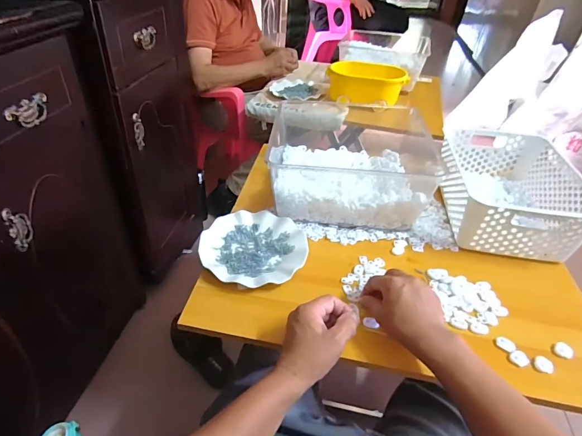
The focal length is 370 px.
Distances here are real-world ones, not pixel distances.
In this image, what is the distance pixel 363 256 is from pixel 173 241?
73.4 cm

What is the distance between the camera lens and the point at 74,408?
0.83 meters

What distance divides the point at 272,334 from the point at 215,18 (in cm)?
118.0

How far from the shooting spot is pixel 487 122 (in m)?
2.13

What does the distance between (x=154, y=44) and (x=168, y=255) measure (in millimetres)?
625

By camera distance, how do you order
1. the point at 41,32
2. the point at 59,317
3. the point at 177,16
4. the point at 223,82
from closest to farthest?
the point at 41,32, the point at 59,317, the point at 177,16, the point at 223,82

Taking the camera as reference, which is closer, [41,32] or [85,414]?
[41,32]

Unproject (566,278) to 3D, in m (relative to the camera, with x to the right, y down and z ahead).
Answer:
(0.450, 0.100, 0.651)

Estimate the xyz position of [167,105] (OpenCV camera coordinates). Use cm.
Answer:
(-34.0, -30.9, 97.7)

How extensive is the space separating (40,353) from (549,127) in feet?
7.29

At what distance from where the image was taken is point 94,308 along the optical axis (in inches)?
34.37

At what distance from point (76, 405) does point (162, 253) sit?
17.91 inches

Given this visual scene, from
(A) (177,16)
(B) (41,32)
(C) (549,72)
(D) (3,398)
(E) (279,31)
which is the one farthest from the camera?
(E) (279,31)

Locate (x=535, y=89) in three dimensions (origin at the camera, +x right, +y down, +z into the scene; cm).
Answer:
(124.5, -66.3, 201.3)

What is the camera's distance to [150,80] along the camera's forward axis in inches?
33.86

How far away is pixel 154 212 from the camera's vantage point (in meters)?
1.01

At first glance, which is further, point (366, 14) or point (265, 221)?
point (366, 14)

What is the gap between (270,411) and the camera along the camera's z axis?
0.39 meters

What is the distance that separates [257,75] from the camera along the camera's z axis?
1.34 metres

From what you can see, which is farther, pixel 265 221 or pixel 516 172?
pixel 516 172

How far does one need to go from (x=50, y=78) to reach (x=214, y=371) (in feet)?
2.56

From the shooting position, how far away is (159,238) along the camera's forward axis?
42.27 inches

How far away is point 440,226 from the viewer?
0.72 meters
